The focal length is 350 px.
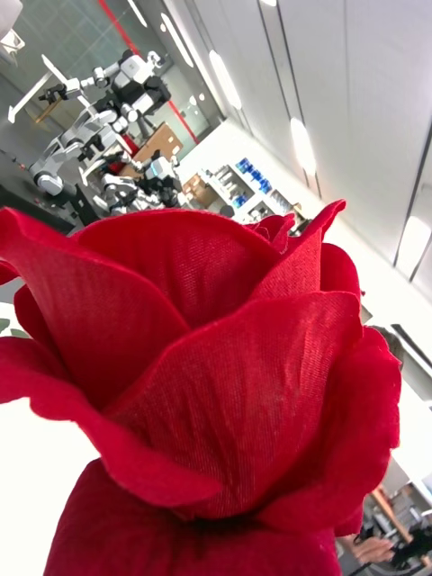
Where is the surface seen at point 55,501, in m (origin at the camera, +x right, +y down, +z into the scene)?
(-0.191, 0.258, 0.420)

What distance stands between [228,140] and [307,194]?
1935 millimetres

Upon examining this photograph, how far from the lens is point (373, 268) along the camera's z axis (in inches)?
220.97

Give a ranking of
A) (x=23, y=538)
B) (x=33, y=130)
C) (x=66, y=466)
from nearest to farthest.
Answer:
(x=23, y=538) → (x=66, y=466) → (x=33, y=130)

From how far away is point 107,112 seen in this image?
2.526 metres

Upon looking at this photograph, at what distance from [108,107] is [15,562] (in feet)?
9.474

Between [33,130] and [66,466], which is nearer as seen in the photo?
[66,466]

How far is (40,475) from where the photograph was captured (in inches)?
16.96

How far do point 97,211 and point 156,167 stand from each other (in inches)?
30.26

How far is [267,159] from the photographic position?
6.550 m

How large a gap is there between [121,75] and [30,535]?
288.2 centimetres

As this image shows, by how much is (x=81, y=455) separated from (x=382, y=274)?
582.0 cm

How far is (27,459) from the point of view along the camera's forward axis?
0.432 m

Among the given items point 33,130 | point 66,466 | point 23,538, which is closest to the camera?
point 23,538

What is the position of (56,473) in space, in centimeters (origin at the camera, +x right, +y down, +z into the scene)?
(-20.3, 24.0, 45.0)

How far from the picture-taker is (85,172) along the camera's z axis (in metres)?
4.995

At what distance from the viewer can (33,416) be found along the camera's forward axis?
0.485 m

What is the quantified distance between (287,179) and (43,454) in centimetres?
647.1

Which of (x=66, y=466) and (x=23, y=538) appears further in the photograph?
(x=66, y=466)

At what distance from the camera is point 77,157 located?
2543mm

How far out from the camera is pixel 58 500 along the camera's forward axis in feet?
1.393

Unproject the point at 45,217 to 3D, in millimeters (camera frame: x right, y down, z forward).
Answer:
(-1239, -522, 2582)

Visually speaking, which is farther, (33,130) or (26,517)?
(33,130)
